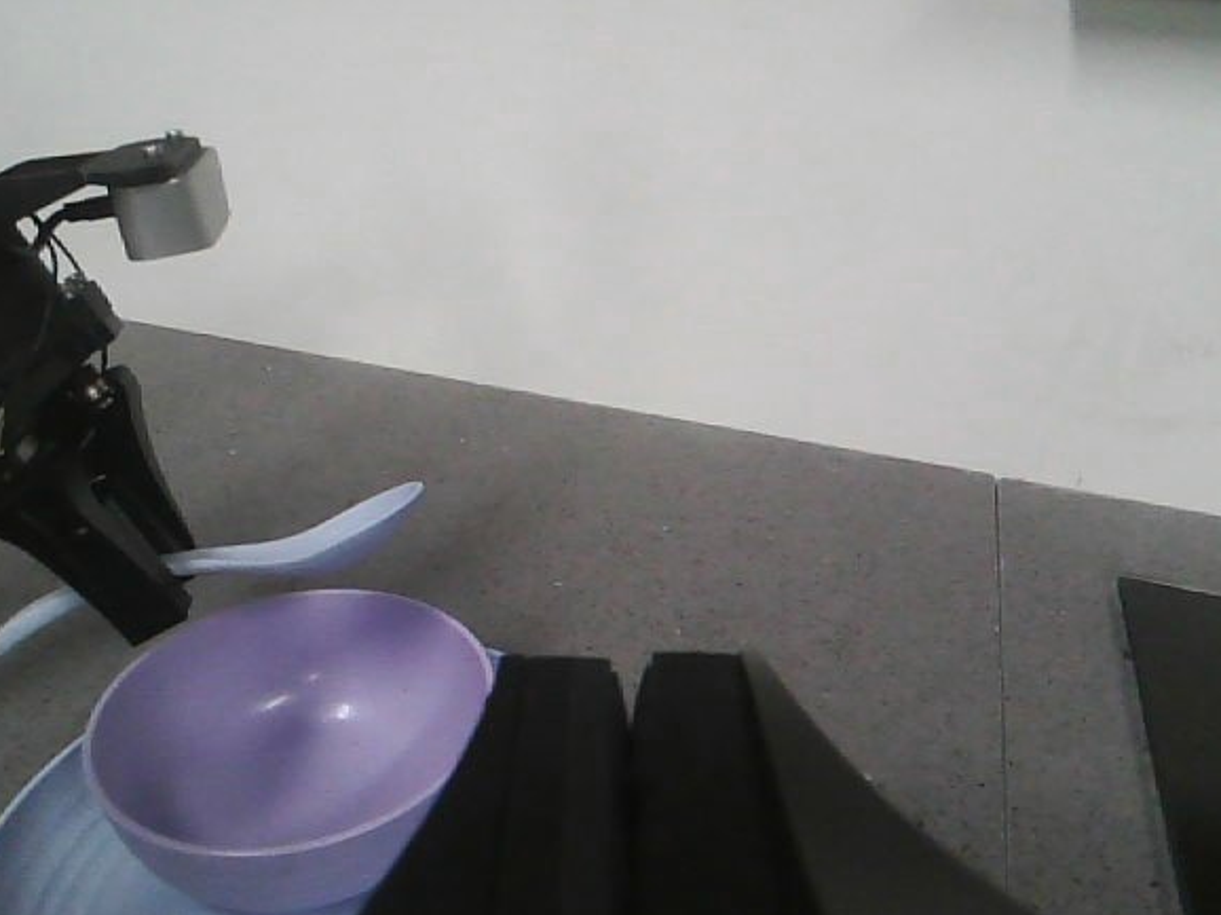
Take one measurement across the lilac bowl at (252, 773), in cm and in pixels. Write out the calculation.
Actual span ≈ 12.9 cm
Endpoints: (177, 886), (373, 592)
Apparent span = √((373 - 177)² + (886 - 592)²) = 353 px
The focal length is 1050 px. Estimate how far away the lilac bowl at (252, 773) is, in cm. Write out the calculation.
Distance = focal length · actual span / apparent span = 1050 · 12.9 / 353 = 38.4 cm
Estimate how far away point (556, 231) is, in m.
0.69
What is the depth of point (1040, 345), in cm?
62.6
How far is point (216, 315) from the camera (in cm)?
79.9
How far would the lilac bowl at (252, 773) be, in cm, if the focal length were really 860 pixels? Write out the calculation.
Distance = focal length · actual span / apparent span = 860 · 12.9 / 353 = 31.4 cm
